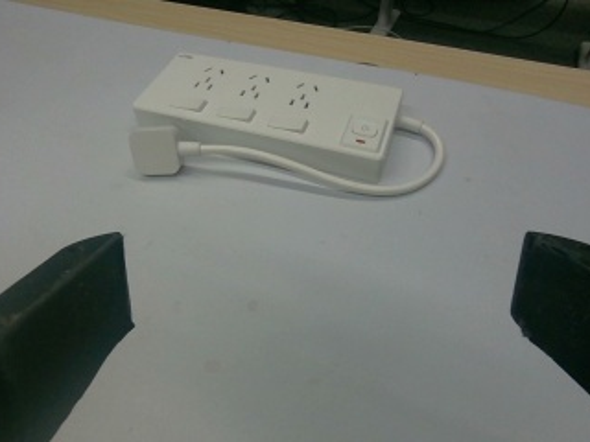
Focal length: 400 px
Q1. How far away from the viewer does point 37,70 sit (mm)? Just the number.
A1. 411

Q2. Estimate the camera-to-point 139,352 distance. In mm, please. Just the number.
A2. 230

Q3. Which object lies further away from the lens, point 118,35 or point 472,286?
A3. point 118,35

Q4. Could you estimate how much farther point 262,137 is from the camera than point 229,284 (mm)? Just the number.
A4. 49

